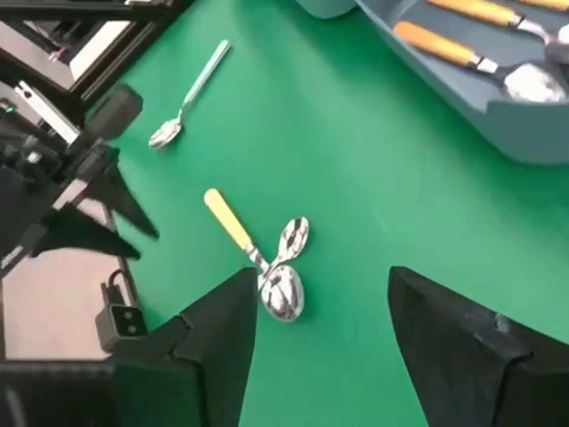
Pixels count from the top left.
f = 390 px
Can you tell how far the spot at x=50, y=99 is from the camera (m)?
0.608 metres, roughly.
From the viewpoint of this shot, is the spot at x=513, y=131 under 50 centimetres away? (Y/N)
Y.
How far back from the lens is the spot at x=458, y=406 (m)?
I'd estimate 0.072 metres.
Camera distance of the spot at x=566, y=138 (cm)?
23.1 centimetres.
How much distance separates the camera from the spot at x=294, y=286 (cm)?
33.9 centimetres.
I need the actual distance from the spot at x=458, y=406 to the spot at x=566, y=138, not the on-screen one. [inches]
roughly 8.9 inches
